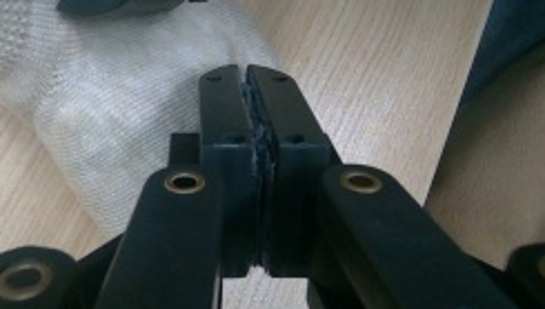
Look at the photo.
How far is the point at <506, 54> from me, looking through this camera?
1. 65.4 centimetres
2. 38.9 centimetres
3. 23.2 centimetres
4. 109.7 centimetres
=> 3
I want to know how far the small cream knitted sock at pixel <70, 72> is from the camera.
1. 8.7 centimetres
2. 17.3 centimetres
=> 1
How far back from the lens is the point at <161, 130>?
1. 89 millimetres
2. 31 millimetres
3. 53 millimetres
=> 1
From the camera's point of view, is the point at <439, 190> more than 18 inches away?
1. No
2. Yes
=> 1
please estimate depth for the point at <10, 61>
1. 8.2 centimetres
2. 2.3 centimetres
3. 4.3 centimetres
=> 1
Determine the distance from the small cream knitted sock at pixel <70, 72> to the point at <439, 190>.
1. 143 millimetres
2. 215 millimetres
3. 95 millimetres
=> 1
